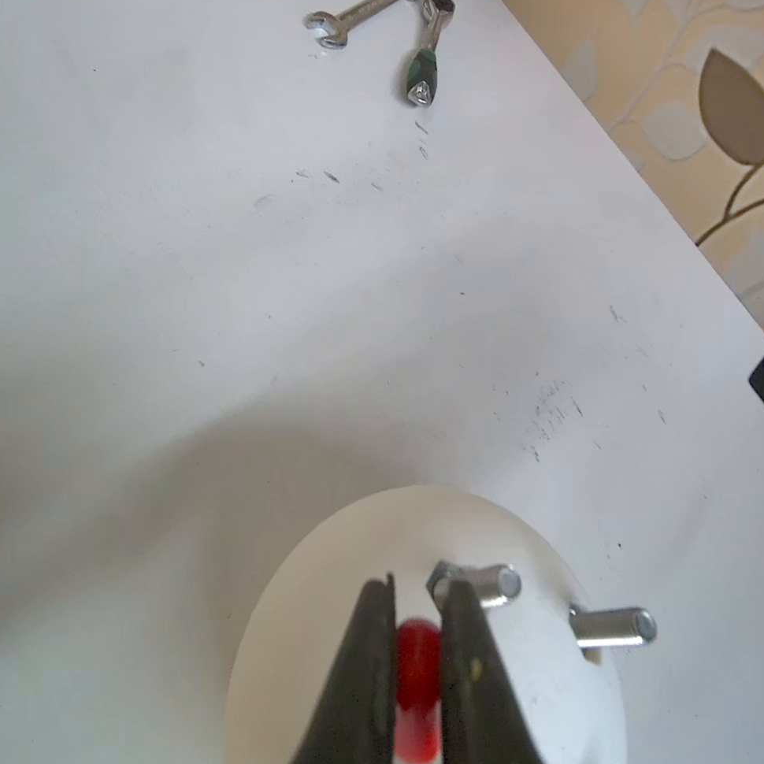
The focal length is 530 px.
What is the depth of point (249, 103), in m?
0.327
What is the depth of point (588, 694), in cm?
13.2
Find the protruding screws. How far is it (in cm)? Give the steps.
Position in the image: (613, 628)
Endpoints: (572, 629), (656, 629)
Size in the image = 656 - 572 = 84 px
True size ≈ 2.1 cm
Distance = focal length · true size / size in the image = 530 · 2.1 / 84 = 13.2 cm
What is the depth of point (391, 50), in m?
0.421
